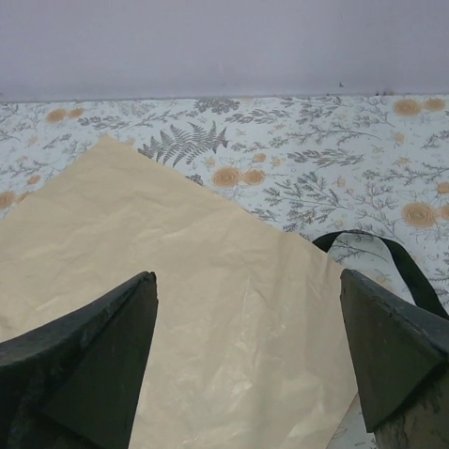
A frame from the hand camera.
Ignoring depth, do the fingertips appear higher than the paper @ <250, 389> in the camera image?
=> yes
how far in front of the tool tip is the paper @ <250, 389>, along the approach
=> 5.5 cm
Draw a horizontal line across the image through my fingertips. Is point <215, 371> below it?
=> yes
